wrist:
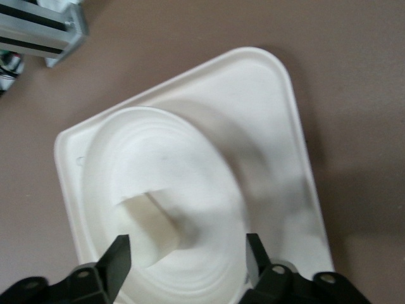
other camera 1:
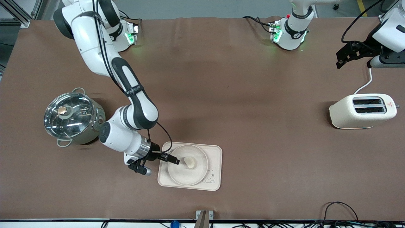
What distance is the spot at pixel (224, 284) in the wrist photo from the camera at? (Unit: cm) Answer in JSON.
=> {"answer_cm": 21.9}
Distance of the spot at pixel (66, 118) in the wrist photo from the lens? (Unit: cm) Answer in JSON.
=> {"answer_cm": 32.5}
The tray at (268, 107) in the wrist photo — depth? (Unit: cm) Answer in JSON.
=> {"answer_cm": 17.8}
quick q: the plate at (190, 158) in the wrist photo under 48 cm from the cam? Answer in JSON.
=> {"answer": true}
